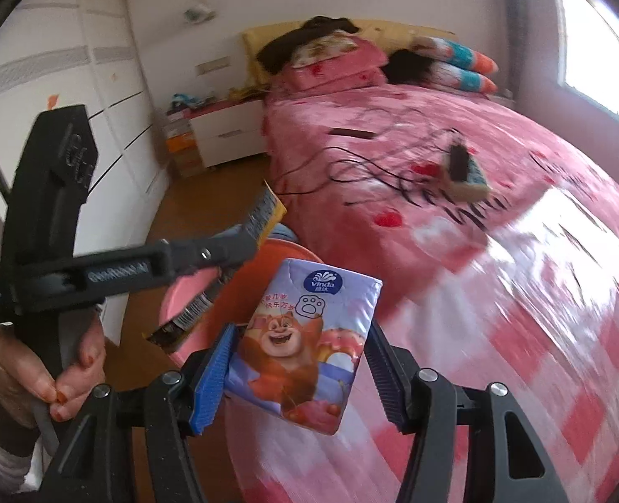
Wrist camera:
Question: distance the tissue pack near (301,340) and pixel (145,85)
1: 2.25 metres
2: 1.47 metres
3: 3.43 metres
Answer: 1: 2.25 metres

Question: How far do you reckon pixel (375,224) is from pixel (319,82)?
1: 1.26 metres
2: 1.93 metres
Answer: 1: 1.26 metres

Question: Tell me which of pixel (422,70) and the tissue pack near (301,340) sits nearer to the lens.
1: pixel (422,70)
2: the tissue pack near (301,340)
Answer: 2: the tissue pack near (301,340)

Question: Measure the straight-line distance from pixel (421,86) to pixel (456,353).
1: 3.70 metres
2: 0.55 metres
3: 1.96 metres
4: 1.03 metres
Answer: 3: 1.96 metres

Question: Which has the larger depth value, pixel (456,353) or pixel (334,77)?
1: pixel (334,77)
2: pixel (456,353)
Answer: 1: pixel (334,77)

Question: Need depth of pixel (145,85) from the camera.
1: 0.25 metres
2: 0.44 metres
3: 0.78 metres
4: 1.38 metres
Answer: 4: 1.38 metres

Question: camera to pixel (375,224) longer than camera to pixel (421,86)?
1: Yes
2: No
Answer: 2: No

